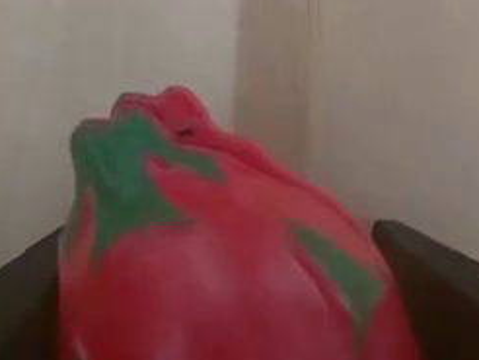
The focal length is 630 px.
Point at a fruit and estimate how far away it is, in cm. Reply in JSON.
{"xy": [230, 308], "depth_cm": 7.5}
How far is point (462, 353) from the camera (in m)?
0.078
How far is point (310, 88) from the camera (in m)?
0.106
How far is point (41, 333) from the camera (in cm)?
7.8
